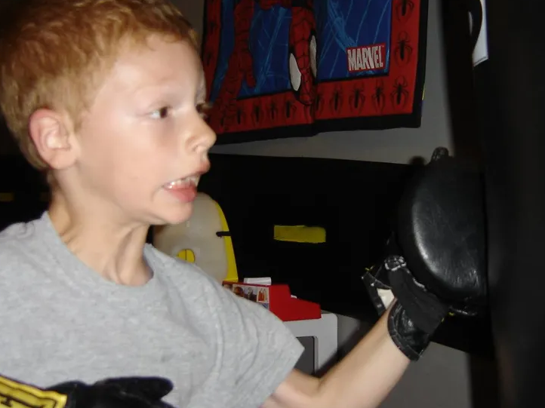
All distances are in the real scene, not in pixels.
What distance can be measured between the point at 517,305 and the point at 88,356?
49 cm

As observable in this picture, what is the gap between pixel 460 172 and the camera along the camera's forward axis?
1.26m

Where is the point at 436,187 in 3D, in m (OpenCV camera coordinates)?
(0.22, -0.02, 1.24)

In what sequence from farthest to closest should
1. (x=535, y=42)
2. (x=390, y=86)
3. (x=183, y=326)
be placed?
(x=390, y=86) → (x=183, y=326) → (x=535, y=42)

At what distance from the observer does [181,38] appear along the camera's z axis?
115 centimetres

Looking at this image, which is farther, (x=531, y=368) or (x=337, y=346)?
(x=337, y=346)

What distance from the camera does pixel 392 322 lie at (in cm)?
129

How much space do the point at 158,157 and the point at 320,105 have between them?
136 centimetres

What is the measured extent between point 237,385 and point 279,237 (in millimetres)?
1349

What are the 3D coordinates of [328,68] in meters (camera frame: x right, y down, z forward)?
(0.14, -0.35, 2.37)

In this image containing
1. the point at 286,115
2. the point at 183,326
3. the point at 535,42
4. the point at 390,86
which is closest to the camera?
the point at 535,42

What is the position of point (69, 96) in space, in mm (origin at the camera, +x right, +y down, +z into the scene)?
(-240, -127, 1125)

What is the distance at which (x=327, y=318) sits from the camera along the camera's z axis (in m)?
2.38

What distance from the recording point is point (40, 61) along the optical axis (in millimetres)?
1144

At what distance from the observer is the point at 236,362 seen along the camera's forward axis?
1247 mm

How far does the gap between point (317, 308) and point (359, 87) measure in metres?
0.56

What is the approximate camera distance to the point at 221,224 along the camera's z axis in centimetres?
258

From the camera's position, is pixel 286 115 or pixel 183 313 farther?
pixel 286 115

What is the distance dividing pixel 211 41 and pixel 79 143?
6.40 ft

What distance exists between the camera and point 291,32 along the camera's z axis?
2536 mm

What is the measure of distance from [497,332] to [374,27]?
1.26m

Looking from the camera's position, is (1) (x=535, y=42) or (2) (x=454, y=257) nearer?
(1) (x=535, y=42)

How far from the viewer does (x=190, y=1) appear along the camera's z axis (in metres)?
3.37
